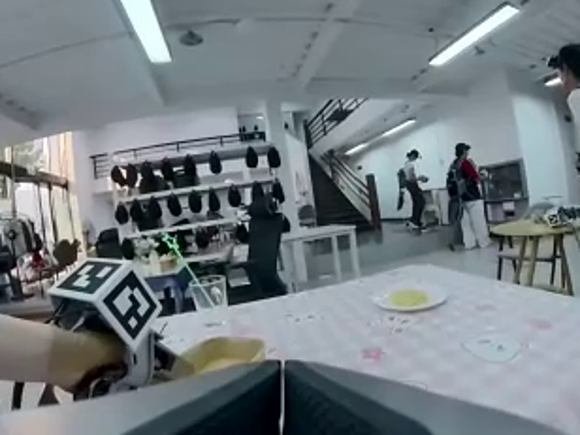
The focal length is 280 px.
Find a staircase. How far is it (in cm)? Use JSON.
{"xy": [334, 208], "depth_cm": 537.8}
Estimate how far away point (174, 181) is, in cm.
337.6
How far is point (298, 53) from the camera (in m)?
3.32
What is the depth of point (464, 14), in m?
2.51
